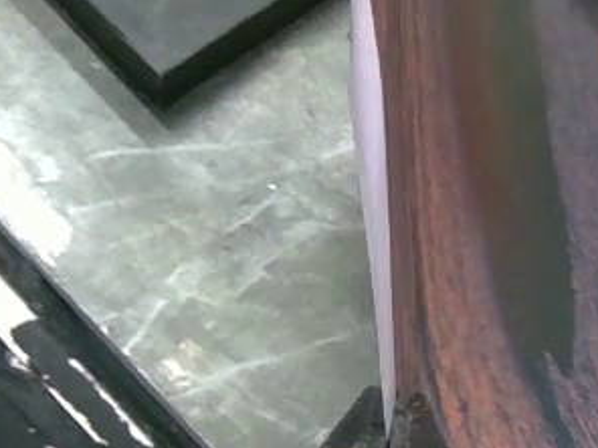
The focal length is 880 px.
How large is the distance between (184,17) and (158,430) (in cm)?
11.7

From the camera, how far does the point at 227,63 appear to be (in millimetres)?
276

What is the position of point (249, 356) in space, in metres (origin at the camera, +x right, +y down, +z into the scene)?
(-0.013, 0.037, 0.246)

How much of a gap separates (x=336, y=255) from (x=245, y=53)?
0.070m

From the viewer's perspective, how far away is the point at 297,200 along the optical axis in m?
0.265

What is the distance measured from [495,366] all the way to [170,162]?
0.111m

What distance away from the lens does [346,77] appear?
11.09 inches

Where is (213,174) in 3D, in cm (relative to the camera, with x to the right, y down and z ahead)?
(-2.4, -1.4, 26.5)

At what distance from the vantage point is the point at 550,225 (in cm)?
25.8

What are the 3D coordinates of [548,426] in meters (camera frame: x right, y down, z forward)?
(0.071, 0.058, 0.240)

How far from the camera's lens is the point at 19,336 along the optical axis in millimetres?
239

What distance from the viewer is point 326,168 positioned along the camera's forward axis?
0.887ft

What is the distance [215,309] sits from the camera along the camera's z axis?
25.0 centimetres

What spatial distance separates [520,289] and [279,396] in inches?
2.99

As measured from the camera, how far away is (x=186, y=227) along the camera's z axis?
25.8 cm

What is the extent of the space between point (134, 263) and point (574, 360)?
0.129 metres

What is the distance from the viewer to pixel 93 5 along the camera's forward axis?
0.262m
